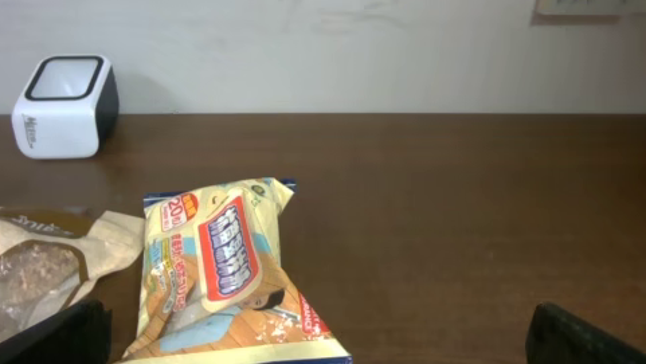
The distance between the lens and pixel column 575, row 85 is 651 mm.
Comparing pixel column 288, row 10 and pixel column 94, row 261, the more distant object is pixel column 288, row 10.
The depth of pixel column 485, row 147 is 561 mm.
